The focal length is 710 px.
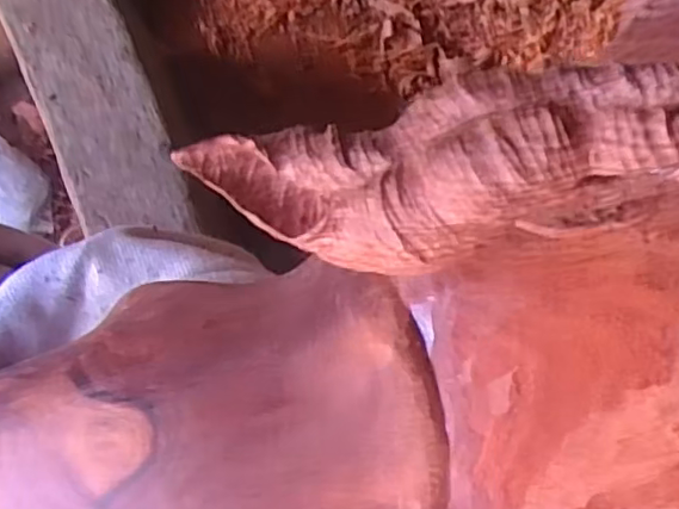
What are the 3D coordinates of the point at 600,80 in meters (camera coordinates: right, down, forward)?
(0.046, -0.031, 0.134)

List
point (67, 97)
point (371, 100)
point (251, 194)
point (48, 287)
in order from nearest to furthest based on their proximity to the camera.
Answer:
1. point (251, 194)
2. point (48, 287)
3. point (67, 97)
4. point (371, 100)

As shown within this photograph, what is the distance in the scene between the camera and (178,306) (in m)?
0.19

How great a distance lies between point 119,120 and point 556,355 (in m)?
0.26

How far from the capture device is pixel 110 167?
349mm

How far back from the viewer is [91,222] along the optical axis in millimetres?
346

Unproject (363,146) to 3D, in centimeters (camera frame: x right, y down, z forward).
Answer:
(0.4, -2.1, 14.2)

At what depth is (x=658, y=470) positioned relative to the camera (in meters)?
0.17

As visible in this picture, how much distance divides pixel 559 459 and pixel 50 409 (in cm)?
12.2

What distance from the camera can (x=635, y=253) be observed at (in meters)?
0.17

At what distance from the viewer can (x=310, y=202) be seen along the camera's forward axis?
0.492 feet

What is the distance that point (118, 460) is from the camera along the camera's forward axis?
158 mm

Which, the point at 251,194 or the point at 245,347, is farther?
the point at 245,347

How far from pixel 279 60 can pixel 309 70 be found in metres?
0.02

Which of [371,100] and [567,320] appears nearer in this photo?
[567,320]

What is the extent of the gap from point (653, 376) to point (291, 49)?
1.248 ft

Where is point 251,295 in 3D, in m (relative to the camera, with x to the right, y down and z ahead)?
(-0.024, 0.011, 0.188)

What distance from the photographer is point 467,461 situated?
16.9 cm

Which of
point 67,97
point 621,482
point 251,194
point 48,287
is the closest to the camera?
point 251,194

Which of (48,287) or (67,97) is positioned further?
(67,97)

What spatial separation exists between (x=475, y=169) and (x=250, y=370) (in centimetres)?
7.2

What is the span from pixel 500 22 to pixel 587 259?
36.3 centimetres

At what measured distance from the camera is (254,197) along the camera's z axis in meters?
0.15
